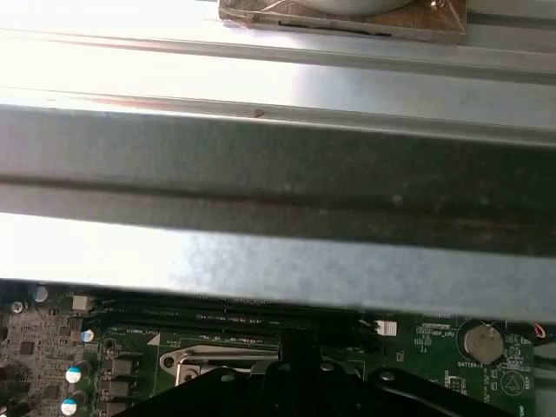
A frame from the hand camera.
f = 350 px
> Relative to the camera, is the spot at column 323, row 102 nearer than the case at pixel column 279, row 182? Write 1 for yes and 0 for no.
0
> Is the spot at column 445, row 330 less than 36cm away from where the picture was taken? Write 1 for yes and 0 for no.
1
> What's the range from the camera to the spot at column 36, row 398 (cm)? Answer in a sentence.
The estimated depth of the spot at column 36, row 398 from the camera is 17.4cm.
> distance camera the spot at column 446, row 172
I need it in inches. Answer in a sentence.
The z-distance from the camera to the spot at column 446, row 172 is 1.4in.
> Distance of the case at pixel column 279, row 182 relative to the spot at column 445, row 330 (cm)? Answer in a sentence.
The segment joining the spot at column 445, row 330 and the case at pixel column 279, row 182 has a length of 18.2cm.
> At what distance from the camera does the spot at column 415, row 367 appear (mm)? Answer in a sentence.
In this image, the depth of the spot at column 415, row 367 is roughly 178mm.
